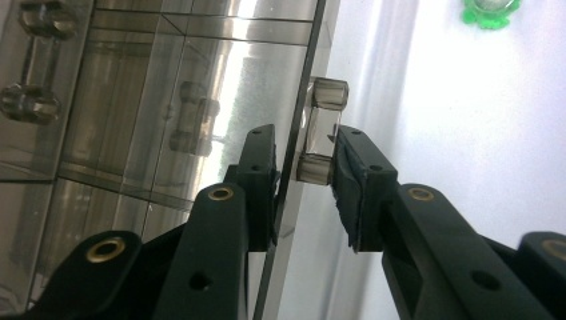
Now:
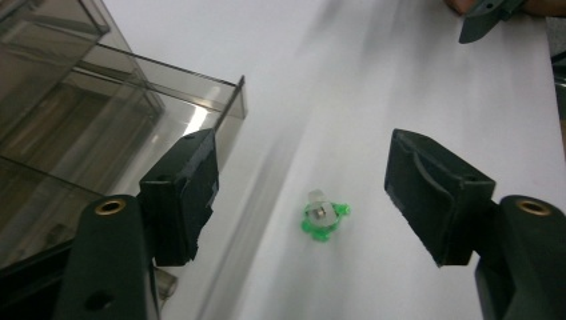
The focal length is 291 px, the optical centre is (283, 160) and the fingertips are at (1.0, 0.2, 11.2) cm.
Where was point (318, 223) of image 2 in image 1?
[489, 6]
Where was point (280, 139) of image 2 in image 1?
out of view
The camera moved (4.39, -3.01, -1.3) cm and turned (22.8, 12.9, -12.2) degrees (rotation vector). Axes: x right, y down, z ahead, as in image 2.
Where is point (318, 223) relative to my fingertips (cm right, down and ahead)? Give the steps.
Match in image 1: (489, 6)
Lens distortion: small
Without the rotation = (489, 6) rotated by (-22.8, -12.9, 12.2) degrees = (401, 173)
Parallax in x = 401 − 318 = 83 px
Pixels from centre = 401 − 283 = 118 px
Depth = (focal length × move right − pixels from centre × move ahead) / parallax = (291 × 4.39 − 118 × (-1.3)) / 83 = (1277.49 − (-153.4)) / 83 = 1430.89 / 83 = 17.2 cm
Right of the camera = (x − centre x) × depth / focal length = (318 − 283) × 17.2 / 291 = 2.1 cm
Down from the camera = (y − centre y) × depth / focal length = (223 − 160) × 17.2 / 291 = 3.7 cm
From the fingertips = (right, down, depth) − fingertips = (2.1, 3.7, 17.2) − (1.0, 0.2, 11.2) = (1.1, 3.5, 6.0) cm
Between the fingers? no
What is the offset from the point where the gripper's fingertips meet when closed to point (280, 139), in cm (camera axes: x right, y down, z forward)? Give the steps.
Match in image 1: out of view, so can't triangulate
Estimated depth ≈ 20.1 cm
Right of the camera = (x − centre x) × depth / focal length = (280 − 283) × 20.1 / 291 = -0.2 cm
Down from the camera = (y − centre y) × depth / focal length = (139 − 160) × 20.1 / 291 = -1.5 cm
From the fingertips = (right, down, depth) − fingertips = (-0.2, -1.5, 20.1) − (1.0, 0.2, 11.2) = (-1.2, -1.7, 8.9) cm
Between the fingers? no
